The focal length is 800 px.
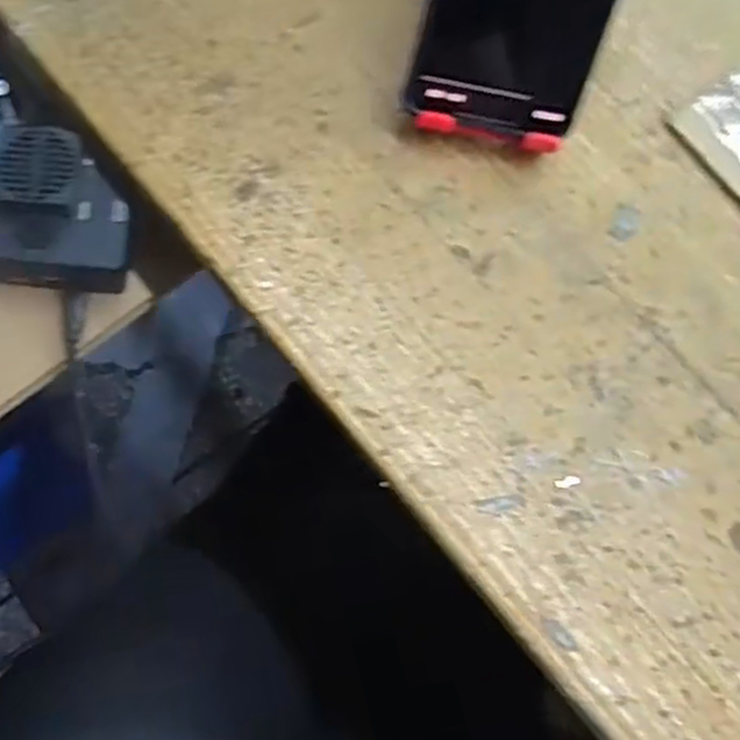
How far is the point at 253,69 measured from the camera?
15.81 inches

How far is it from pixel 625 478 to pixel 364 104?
212 millimetres

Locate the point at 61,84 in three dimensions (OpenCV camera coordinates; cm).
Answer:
(-15.5, -14.1, 38.1)

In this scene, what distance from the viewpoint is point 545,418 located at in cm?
36.8

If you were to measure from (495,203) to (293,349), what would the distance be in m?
0.119

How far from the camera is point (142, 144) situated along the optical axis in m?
0.374

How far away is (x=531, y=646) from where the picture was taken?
33.1cm

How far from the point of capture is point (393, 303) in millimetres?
370

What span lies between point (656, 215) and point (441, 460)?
0.159m

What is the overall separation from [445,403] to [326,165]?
12.9 centimetres

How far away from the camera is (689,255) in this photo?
0.405m

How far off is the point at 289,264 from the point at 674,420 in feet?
0.588

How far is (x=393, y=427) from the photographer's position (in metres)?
0.348

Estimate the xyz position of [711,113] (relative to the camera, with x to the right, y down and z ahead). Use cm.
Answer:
(15.7, -12.2, 43.5)

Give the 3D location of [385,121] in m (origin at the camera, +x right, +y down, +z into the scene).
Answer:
(0.002, -0.119, 0.403)

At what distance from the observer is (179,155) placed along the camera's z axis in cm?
37.5

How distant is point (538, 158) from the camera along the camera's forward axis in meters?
0.404

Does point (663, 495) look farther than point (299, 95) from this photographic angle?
No

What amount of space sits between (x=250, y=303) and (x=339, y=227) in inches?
2.22
